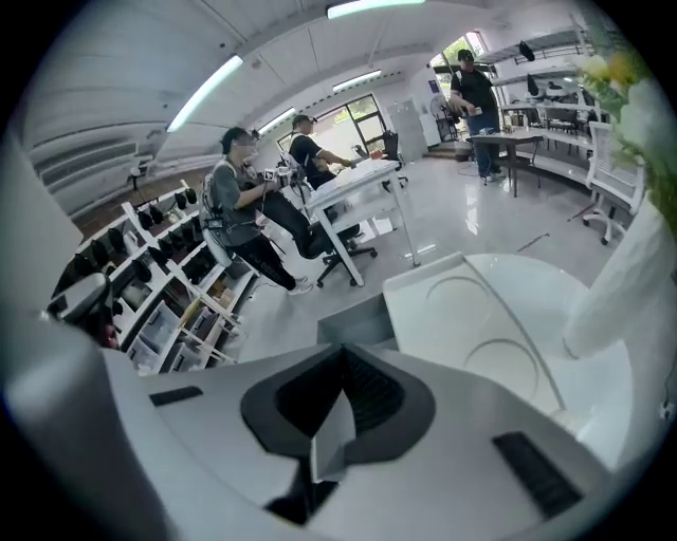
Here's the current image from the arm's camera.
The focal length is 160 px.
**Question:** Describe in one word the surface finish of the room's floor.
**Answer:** Shiny

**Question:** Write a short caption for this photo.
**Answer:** Three people work around tables in a bright workshop, seen through a fisheye camera above a gripper.

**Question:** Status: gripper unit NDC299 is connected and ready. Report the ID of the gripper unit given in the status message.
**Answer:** The gripper unit's ID is NDC299.

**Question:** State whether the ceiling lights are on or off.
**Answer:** The ceiling lights are on.

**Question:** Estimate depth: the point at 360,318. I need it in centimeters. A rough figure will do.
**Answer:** Maybe 28 centimeters.

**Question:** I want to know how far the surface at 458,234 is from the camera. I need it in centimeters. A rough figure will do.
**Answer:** I'd say 125 centimeters.

